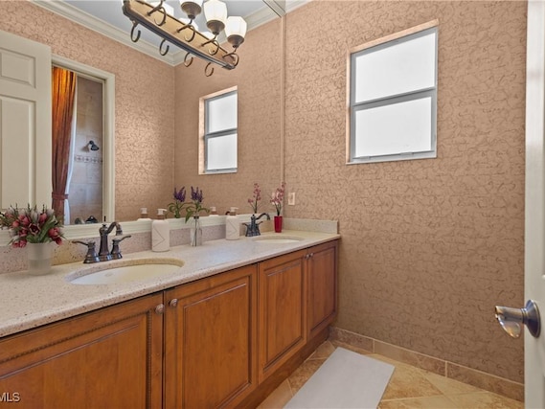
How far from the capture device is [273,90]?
8.22 feet

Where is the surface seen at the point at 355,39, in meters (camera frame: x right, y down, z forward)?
(0.64, -1.29, 2.22)

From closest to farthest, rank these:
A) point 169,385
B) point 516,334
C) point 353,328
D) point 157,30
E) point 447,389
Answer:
point 516,334
point 169,385
point 157,30
point 447,389
point 353,328

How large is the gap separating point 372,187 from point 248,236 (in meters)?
1.02

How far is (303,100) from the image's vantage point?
2.46 m

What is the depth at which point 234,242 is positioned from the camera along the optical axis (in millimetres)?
1909

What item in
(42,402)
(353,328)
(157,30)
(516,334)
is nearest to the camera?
(516,334)

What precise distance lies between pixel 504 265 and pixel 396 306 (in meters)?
0.70

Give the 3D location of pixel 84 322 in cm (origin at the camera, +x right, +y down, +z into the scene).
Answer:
(-55, 34, 80)

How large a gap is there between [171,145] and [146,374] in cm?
111

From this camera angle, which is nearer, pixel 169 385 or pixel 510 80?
pixel 169 385

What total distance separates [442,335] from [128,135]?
2285 mm

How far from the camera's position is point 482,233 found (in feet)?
5.87

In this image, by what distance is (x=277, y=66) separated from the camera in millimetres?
2520

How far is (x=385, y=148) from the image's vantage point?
2.19 metres

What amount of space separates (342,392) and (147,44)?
228 centimetres

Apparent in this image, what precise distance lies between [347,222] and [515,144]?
1.12 meters

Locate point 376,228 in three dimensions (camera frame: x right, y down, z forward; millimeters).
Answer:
(780, 180, 2146)

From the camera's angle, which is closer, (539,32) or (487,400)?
(539,32)

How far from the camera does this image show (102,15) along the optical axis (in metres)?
1.29

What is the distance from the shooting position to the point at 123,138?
1.36 meters

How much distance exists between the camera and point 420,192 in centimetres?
197

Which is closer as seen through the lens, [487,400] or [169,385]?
[169,385]
